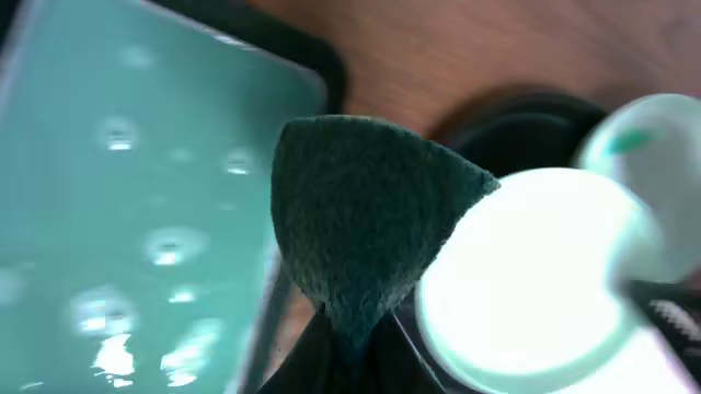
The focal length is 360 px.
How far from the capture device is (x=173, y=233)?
22.0cm

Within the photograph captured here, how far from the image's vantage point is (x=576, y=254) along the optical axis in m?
0.304

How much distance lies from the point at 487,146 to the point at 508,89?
5.9 centimetres

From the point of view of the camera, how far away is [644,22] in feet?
1.251

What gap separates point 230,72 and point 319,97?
6.1 cm

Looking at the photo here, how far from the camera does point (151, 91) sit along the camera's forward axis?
8.51 inches

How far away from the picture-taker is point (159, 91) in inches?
8.57

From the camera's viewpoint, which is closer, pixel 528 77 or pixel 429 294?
pixel 429 294

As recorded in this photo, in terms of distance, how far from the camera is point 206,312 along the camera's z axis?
0.745ft

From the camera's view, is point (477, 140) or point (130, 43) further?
point (477, 140)

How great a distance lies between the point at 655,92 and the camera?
388 mm

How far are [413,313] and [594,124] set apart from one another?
0.259m

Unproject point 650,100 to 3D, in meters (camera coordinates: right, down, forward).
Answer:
(0.277, -0.092, 0.329)

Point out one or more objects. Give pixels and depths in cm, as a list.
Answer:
- rough fan (351, 339): 7.5 cm
- bright plate (526, 286): 30.5 cm

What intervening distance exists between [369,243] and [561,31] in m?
0.368

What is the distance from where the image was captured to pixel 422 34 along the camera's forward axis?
286 mm

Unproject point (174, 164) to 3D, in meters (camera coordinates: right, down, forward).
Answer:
(-0.111, -0.021, 0.221)

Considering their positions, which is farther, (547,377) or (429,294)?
(547,377)
